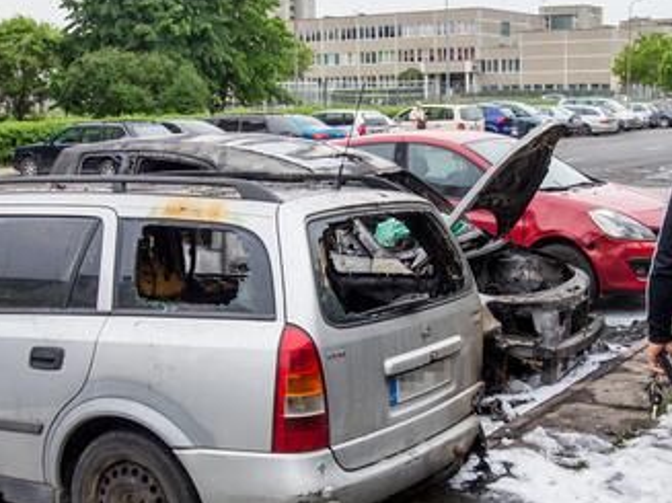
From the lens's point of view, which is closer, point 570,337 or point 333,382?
point 333,382

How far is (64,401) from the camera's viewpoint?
15.5 ft

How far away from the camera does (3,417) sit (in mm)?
4910

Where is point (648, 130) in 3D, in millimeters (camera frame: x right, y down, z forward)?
(16130, -6236, 58271)

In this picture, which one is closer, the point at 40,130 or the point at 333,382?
the point at 333,382

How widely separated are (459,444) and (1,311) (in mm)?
2181

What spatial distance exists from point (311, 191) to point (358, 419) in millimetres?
1076

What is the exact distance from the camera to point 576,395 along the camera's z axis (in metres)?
7.40

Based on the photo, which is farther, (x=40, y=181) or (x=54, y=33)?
(x=54, y=33)

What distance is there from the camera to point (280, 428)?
4.29m

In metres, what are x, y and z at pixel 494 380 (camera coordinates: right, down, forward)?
(1.08, 0.88, 7.63)

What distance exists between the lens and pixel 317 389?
435cm

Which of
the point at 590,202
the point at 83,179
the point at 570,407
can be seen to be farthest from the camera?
the point at 590,202

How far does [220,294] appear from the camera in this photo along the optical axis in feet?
15.2

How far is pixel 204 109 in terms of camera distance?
1878 inches

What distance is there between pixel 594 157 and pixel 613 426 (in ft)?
98.4

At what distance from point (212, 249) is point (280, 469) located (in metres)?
0.98

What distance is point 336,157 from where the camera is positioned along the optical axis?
29.7 feet

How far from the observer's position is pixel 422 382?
4.99m

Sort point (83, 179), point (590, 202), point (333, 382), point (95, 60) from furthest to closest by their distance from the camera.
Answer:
point (95, 60), point (590, 202), point (83, 179), point (333, 382)

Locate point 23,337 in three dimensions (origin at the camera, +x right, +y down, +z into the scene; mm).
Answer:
(-1357, 377, 4886)

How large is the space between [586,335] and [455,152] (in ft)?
11.0

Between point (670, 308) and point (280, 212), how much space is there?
1.63 m
